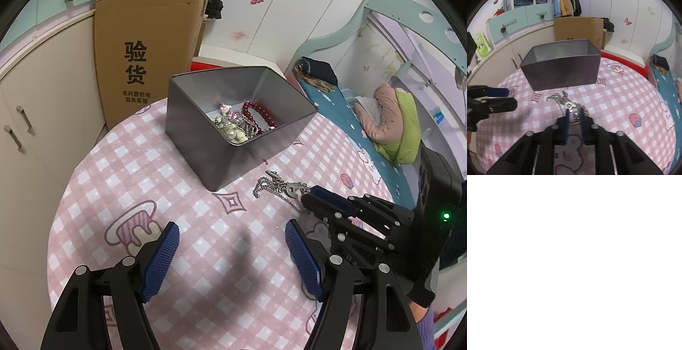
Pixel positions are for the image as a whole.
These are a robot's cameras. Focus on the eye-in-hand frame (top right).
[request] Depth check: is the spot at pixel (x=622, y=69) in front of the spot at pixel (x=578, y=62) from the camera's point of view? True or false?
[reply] false
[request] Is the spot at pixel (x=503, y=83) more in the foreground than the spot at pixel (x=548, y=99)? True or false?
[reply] false
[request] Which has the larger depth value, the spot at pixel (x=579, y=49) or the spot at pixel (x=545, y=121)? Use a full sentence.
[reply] Measured from the camera, the farther of the spot at pixel (x=579, y=49) and the spot at pixel (x=545, y=121) is the spot at pixel (x=579, y=49).
